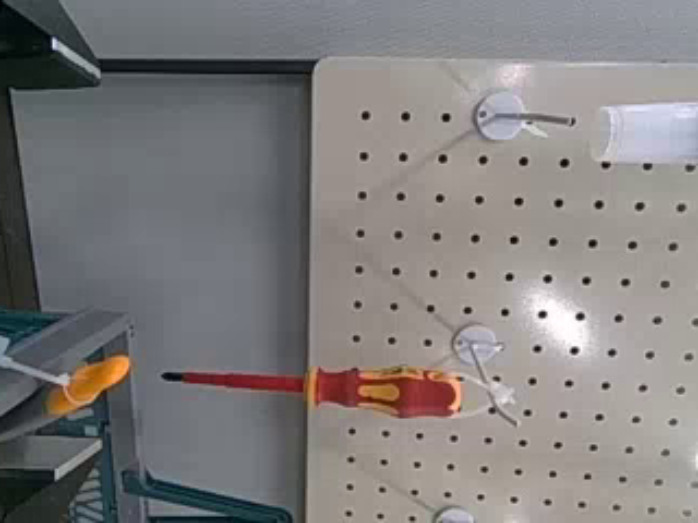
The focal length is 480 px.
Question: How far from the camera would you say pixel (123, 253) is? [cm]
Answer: 41.1 centimetres

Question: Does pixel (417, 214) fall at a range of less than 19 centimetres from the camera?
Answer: no

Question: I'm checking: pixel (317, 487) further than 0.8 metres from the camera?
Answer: no

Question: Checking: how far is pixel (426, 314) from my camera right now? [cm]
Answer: 37.8 centimetres

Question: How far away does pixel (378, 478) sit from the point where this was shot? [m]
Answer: 0.419 metres

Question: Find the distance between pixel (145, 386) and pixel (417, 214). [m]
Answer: 0.304 metres

